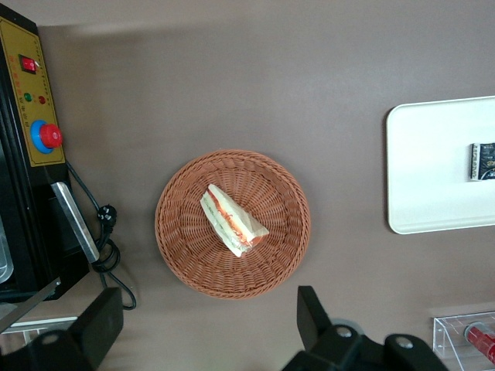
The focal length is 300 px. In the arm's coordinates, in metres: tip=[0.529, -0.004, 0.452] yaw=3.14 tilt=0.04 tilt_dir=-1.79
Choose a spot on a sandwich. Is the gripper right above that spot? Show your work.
Sandwich: pixel (233, 219)
Going straight down, the gripper lands at: (240, 188)
Offset right in the image ≈ -0.012 m
Offset up in the image ≈ -0.046 m
Image right, in the arm's axes = (cos(yaw), sin(yaw)) = (cos(3.14), sin(3.14)) = (-1.000, 0.002)
Image up, in the arm's axes = (-sin(yaw), cos(yaw)) = (-0.002, -1.000)
Move = offset right × image right + offset up × image up = -0.012 × (-1.000, 0.002) + (-0.046) × (-0.002, -1.000) = (0.012, 0.046) m
Target = tip + move = (0.529, -0.004) + (0.012, 0.046) = (0.541, 0.042) m
Length of the move = √(0.012² + 0.046²) = 0.048 m
Lined up (within 0.02 m)? 0.048 ≥ 0.02, so no
